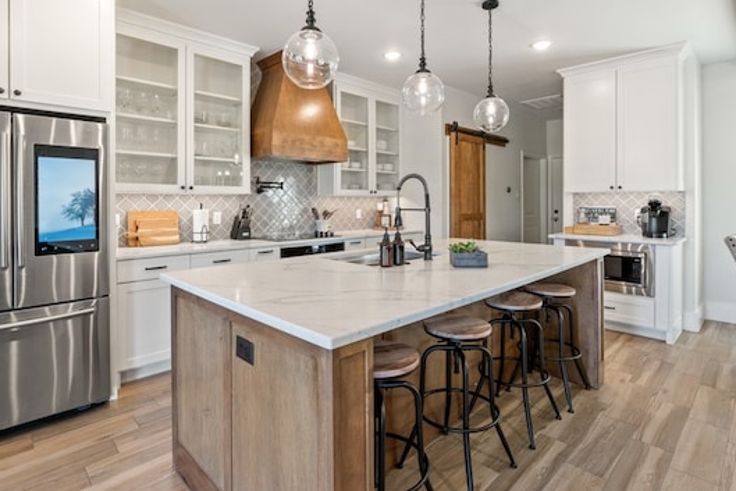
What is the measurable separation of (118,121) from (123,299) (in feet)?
4.56

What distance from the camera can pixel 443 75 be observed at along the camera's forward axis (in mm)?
4902

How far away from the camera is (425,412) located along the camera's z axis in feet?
7.47

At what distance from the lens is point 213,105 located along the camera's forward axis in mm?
3820

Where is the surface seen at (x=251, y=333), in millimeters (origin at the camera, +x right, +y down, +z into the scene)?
(-396, 294, 1483)

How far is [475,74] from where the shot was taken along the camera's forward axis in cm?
485

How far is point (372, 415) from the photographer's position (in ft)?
4.39

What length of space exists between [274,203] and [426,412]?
278cm

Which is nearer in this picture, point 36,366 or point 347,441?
point 347,441

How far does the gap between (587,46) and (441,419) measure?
11.6 ft

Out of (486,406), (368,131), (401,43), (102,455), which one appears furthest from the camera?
(368,131)

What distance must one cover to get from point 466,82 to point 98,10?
12.8 ft

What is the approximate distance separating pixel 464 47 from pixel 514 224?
355 cm

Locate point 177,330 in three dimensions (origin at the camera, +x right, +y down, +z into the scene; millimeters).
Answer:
(-856, 378, 1961)

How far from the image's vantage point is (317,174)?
4.76 metres

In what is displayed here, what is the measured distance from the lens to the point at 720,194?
4.49 metres

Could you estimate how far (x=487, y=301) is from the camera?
2.50 metres

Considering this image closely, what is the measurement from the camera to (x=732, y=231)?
4444 mm

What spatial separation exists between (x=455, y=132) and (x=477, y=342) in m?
4.03

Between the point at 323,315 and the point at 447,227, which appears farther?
the point at 447,227

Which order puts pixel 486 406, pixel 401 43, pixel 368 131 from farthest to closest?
pixel 368 131 → pixel 401 43 → pixel 486 406

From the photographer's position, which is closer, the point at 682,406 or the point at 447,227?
the point at 682,406

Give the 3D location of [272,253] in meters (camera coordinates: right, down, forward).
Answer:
(-0.82, 0.07, 3.70)
